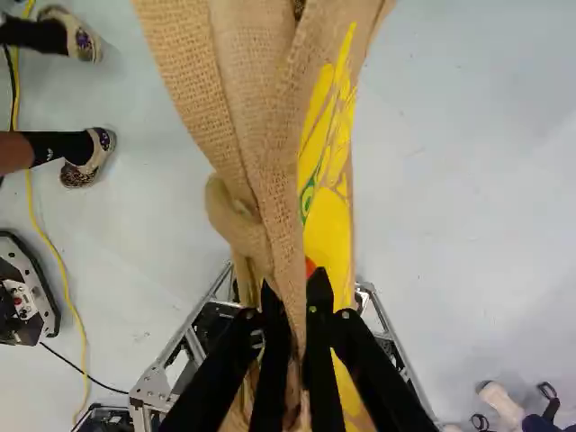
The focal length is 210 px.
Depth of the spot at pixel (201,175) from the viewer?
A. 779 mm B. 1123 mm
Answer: A
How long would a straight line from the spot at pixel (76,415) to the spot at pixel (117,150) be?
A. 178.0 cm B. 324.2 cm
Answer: A
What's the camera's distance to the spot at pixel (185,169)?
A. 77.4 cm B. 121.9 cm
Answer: A
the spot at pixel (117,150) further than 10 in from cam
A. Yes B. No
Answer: A
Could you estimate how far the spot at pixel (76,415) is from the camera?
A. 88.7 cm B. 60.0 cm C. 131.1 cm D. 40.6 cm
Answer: C
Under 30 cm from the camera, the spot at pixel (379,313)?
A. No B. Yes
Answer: A
